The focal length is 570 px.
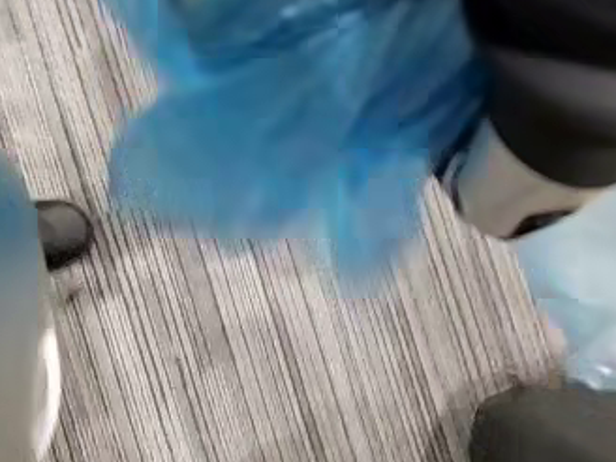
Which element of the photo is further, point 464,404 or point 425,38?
point 464,404

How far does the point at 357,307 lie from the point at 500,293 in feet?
0.542

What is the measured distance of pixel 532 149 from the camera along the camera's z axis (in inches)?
2.88

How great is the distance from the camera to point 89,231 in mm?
579

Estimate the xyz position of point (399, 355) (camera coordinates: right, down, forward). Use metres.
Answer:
(0.099, 0.133, 0.617)

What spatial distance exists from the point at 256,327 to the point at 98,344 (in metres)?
0.142

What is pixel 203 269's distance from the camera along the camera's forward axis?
1.977 ft

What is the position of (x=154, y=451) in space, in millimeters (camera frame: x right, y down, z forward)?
(-137, 204, 597)

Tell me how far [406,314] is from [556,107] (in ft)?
1.879

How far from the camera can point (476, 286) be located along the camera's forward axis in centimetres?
62.6

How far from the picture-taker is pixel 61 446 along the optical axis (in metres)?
0.588

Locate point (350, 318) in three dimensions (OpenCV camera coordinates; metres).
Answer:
(0.047, 0.091, 0.613)

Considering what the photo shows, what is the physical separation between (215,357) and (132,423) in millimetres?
90

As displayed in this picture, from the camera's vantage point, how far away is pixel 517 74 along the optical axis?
62mm

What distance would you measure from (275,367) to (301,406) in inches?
1.91

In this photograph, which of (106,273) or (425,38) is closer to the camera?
(425,38)

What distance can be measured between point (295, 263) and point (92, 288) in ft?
0.617

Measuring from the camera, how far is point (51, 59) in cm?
58.9

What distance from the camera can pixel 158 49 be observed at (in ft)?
0.374

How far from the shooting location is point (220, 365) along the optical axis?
60.3 cm

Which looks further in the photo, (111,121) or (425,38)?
(111,121)
